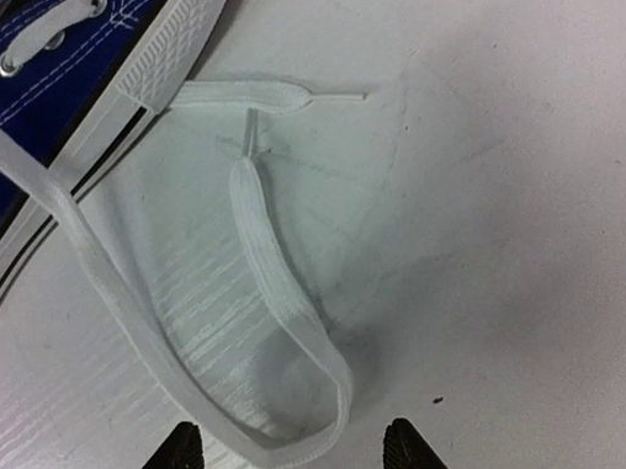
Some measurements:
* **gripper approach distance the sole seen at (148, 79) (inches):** 2.9
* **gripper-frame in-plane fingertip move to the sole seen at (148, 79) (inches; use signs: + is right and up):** (-1.9, 2.9)
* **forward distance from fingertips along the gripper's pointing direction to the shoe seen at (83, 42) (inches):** 2.6
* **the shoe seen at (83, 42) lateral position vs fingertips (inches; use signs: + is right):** -2.7
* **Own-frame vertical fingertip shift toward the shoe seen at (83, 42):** up
